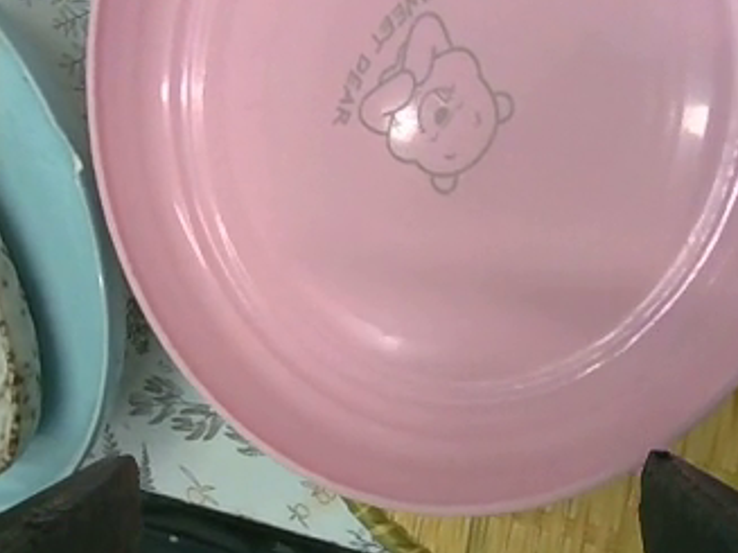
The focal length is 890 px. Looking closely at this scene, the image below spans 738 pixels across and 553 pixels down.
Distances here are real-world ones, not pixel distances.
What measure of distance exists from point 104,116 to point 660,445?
0.577 feet

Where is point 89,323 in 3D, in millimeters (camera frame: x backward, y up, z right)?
(-282, -15, -88)

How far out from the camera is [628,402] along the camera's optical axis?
189 mm

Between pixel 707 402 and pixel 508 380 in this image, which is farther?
pixel 508 380

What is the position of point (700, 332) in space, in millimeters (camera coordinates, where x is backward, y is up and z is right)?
(-180, -12, 68)

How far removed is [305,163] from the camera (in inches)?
9.74

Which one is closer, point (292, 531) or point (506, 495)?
point (506, 495)

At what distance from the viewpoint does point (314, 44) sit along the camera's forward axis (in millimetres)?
241

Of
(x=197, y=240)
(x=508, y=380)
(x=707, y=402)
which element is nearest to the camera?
(x=707, y=402)

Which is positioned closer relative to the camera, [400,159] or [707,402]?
[707,402]

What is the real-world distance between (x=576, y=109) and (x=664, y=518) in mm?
105

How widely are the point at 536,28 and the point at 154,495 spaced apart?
0.255 metres

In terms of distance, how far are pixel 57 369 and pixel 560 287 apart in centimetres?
17.4

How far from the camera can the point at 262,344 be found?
0.255 m

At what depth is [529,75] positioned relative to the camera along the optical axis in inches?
8.30

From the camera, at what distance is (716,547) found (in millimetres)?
108

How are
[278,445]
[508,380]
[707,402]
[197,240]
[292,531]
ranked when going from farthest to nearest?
[292,531] > [197,240] > [278,445] > [508,380] > [707,402]

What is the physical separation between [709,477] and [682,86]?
97 millimetres

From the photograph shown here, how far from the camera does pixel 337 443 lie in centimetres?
23.7

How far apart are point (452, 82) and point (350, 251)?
5.2cm

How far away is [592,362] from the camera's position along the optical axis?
0.664 ft

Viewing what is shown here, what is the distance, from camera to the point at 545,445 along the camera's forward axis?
0.204m

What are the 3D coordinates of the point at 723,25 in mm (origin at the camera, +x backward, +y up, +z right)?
(-183, 51, 72)
